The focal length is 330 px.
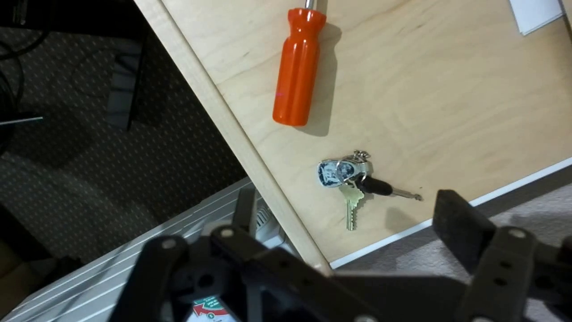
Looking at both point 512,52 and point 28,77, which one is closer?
point 512,52

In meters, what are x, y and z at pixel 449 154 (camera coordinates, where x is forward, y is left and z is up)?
(0.288, -0.143, 0.008)

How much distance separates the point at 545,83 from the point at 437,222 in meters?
0.20

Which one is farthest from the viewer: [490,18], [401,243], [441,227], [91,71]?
[91,71]

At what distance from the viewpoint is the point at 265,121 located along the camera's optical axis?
0.29 meters

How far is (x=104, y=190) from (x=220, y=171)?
1.346ft

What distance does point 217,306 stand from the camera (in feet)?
1.54

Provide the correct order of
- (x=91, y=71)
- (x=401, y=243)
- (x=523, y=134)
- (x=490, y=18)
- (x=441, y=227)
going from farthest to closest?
(x=91, y=71) → (x=401, y=243) → (x=523, y=134) → (x=490, y=18) → (x=441, y=227)

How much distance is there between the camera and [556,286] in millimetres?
112

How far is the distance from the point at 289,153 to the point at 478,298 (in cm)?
22.8

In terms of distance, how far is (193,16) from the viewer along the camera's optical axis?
0.873 feet

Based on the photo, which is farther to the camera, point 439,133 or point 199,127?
point 199,127

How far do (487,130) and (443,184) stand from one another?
2.28 inches

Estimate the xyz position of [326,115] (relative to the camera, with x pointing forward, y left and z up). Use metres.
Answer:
(0.283, -0.034, 0.041)

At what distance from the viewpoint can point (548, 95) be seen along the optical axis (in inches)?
10.58

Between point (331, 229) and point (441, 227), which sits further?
point (331, 229)

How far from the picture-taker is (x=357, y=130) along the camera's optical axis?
286 millimetres

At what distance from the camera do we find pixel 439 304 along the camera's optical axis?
85 mm

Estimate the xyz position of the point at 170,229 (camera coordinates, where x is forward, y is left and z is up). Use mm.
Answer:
(833, 297, -169)

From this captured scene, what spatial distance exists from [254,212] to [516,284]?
0.288ft

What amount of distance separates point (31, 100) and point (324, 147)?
3.678 feet

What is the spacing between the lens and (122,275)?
706 mm

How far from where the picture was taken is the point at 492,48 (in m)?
0.26
